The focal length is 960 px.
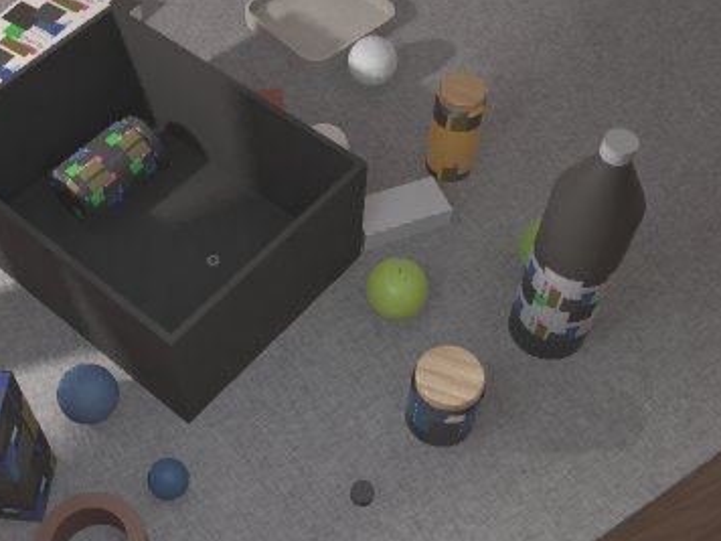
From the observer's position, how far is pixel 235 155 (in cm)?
120.3

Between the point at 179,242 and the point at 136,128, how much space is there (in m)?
0.15

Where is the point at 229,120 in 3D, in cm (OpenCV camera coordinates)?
(-15.8, -18.0, 115.8)

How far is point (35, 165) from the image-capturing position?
3.952ft

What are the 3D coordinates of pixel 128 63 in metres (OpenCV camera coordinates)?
(-0.299, -0.266, 1.231)

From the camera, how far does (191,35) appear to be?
4.585 feet

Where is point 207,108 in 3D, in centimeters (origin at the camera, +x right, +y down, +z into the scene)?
(-18.7, -19.8, 117.4)

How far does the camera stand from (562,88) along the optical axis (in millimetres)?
1364

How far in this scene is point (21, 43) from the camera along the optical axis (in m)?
1.33

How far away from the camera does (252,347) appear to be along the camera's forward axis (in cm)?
106.7

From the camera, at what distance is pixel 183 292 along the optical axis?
1.14 metres

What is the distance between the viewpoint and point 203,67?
44.09 inches

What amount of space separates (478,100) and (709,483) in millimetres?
1117

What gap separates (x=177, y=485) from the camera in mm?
962
